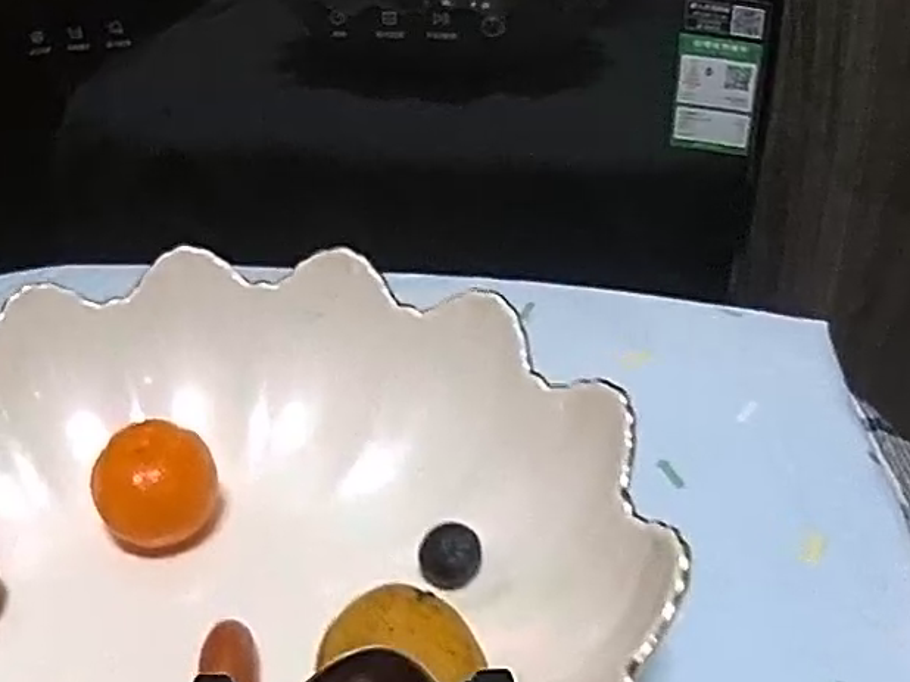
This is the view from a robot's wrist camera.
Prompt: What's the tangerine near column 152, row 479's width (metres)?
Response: About 0.043 metres.

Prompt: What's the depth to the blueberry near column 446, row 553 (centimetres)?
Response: About 28.8 centimetres from the camera.

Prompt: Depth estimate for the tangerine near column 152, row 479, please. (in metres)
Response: It's roughly 0.297 metres from the lens.

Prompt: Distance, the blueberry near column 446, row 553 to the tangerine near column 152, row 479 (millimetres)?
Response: Roughly 100 millimetres in a straight line.

